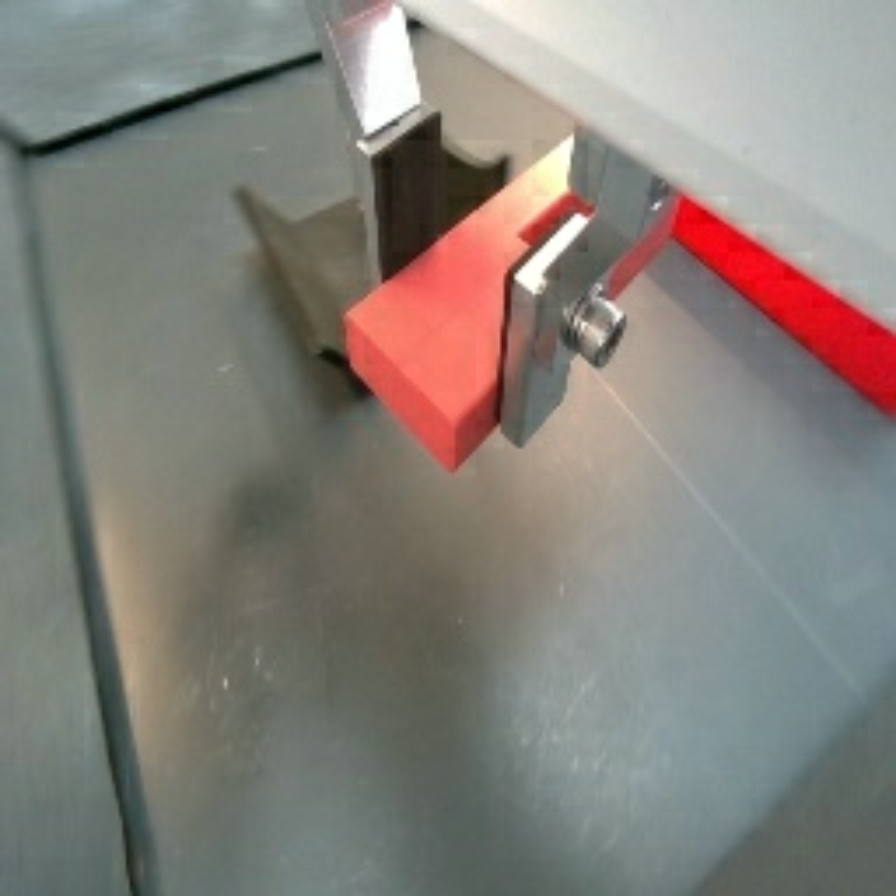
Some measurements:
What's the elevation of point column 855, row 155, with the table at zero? 179 mm
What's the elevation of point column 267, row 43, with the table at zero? 17 mm
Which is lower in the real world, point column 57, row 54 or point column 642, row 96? Point column 57, row 54
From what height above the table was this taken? 208 mm
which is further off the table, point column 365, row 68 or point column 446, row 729 Point column 365, row 68
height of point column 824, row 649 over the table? 0 mm
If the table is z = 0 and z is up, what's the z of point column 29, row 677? 25 mm
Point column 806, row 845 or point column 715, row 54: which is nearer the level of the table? Point column 806, row 845
